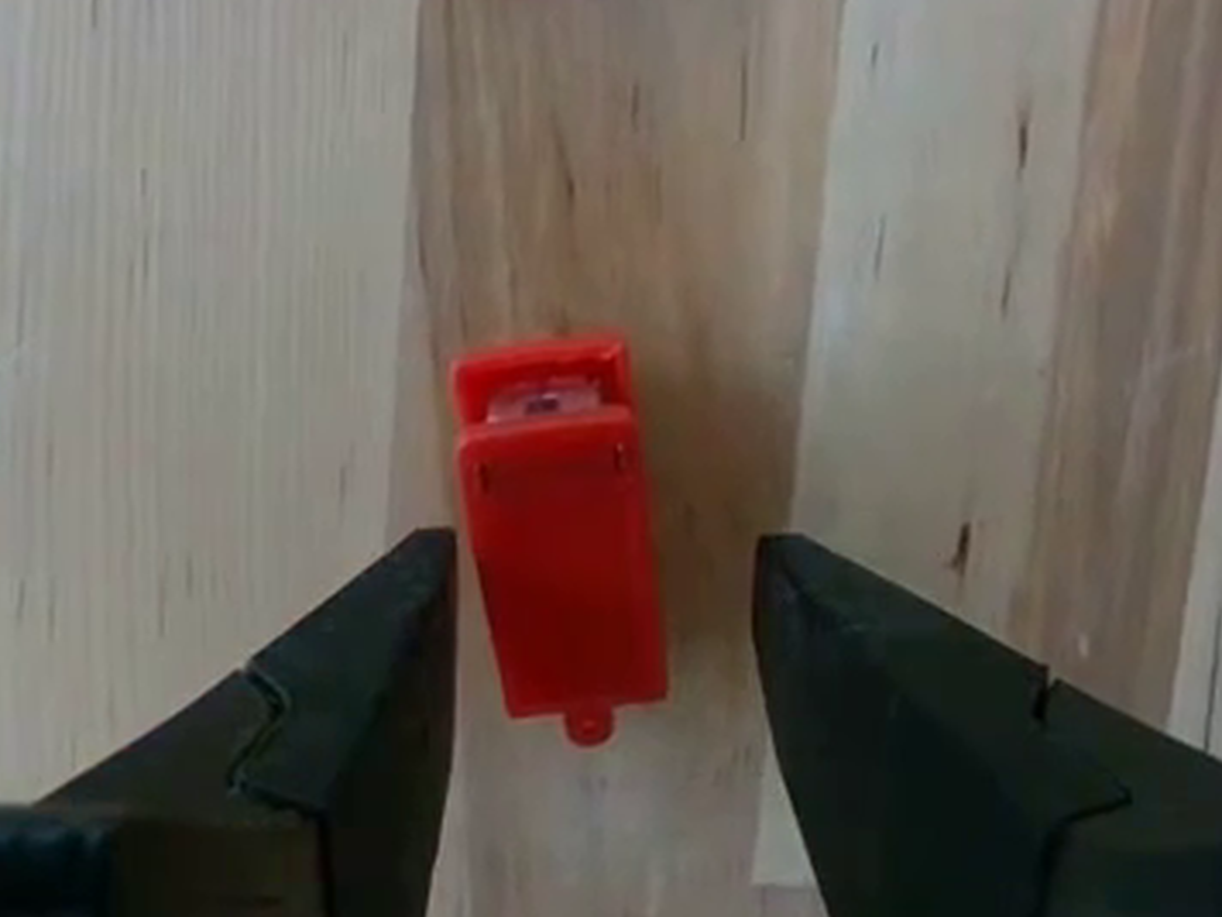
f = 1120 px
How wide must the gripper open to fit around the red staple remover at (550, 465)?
16 millimetres
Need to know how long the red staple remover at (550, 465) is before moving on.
41 millimetres
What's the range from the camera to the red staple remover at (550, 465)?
98 millimetres
